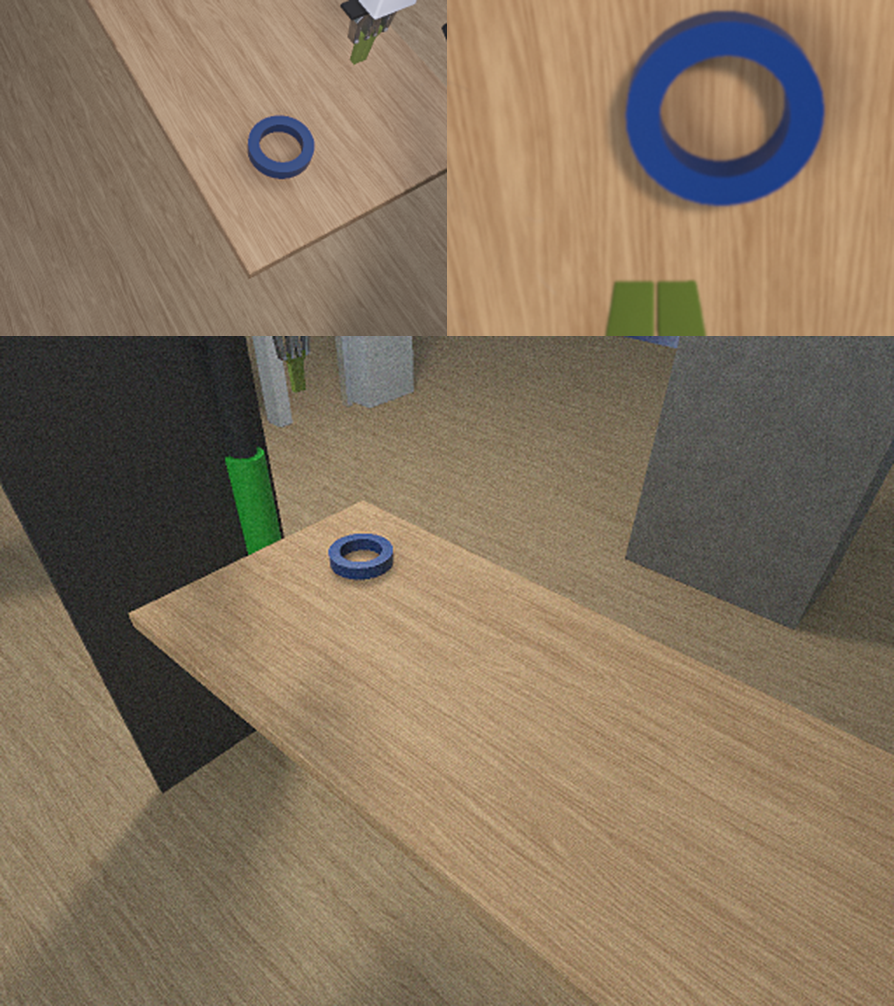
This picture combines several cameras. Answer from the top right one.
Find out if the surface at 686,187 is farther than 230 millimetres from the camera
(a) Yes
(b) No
(a)

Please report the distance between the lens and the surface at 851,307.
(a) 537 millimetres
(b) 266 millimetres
(a)

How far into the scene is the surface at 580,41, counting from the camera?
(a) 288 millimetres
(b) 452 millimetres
(b)

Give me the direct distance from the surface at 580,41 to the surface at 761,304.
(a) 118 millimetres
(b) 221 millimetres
(b)

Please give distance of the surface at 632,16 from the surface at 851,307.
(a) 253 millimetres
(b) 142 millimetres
(a)

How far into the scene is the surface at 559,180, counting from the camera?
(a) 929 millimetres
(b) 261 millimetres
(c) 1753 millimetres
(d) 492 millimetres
(d)

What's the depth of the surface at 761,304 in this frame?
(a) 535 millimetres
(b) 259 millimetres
(a)

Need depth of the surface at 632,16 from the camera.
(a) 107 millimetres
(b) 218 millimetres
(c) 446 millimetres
(c)

